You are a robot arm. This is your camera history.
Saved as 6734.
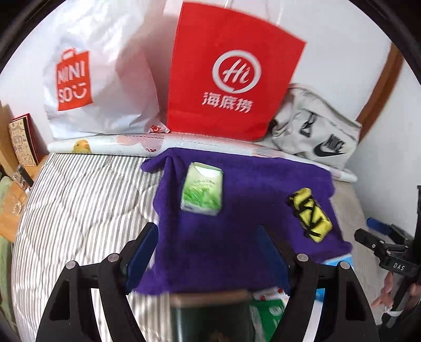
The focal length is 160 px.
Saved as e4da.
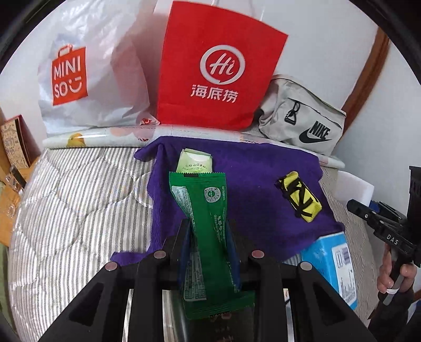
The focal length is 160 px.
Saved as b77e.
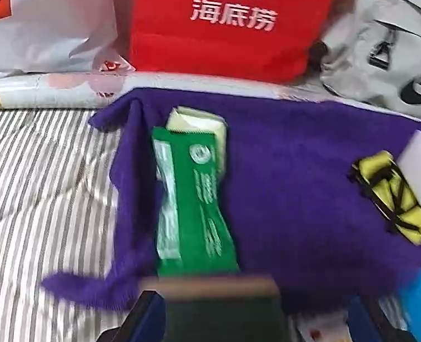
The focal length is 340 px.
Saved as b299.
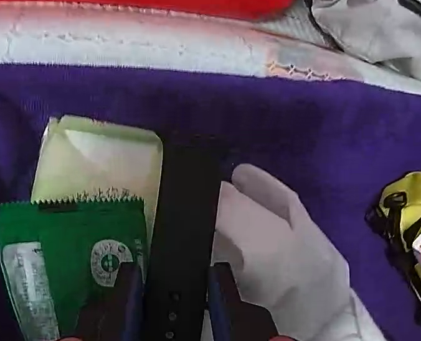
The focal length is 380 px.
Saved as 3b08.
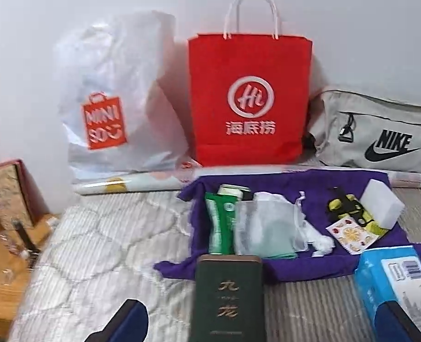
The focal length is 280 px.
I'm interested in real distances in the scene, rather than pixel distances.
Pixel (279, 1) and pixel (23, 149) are 30.1 in apart.
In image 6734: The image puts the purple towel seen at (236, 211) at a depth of 9.8 in.
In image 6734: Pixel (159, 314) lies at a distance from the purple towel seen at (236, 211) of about 7.5 in.
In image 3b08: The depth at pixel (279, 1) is 20.7 in.
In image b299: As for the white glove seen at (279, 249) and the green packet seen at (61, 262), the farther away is the white glove.
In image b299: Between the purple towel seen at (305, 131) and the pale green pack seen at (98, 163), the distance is 4.8 in.
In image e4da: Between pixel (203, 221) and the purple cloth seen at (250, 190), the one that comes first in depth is pixel (203, 221).
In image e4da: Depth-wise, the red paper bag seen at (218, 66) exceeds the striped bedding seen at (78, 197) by 2.0 in.
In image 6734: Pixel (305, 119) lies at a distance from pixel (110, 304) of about 17.0 in.
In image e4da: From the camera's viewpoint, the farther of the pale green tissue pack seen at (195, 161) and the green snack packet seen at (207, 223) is the pale green tissue pack.
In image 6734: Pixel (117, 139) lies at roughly 9.5 in from the camera.
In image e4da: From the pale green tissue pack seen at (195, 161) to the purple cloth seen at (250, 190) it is 4.3 in.
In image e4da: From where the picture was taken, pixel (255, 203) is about 10.5 in away.
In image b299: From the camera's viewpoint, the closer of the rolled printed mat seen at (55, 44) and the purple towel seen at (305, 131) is the rolled printed mat.
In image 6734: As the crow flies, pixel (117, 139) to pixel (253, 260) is 11.4 in.
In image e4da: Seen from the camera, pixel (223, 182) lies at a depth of 5.7 in.
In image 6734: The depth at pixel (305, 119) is 12.3 in.
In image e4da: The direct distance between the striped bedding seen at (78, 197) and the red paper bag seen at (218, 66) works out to 13.0 in.
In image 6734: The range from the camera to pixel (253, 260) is 8.1 in.
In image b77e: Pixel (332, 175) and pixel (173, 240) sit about 7.6 in from each other.
